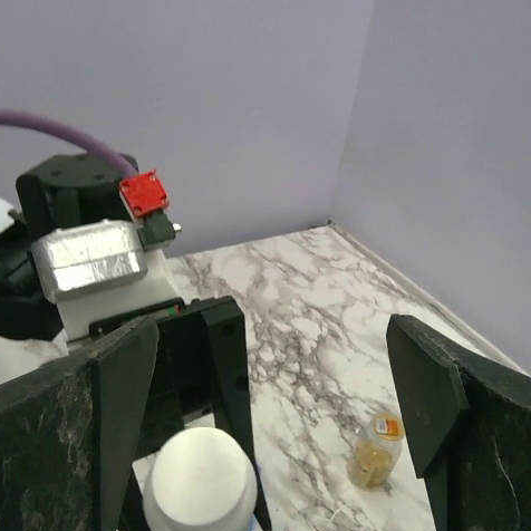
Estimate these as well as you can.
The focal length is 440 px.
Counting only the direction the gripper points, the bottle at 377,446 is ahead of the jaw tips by 7.2 cm.
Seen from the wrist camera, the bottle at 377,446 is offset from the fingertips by 10.1 cm right.
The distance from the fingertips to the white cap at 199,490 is 7.9 cm.
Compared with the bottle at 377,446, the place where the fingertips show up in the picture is higher.
